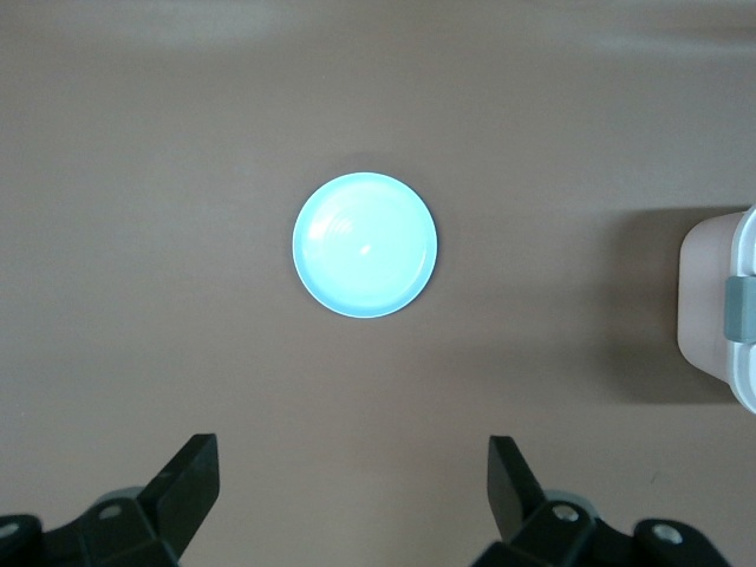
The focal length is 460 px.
What would you say the width of the blue plate located at (x=366, y=242) is? Answer in m.
0.185
How far into the scene is the blue plate located at (x=366, y=242), counting from the camera? Answer in m.
0.601
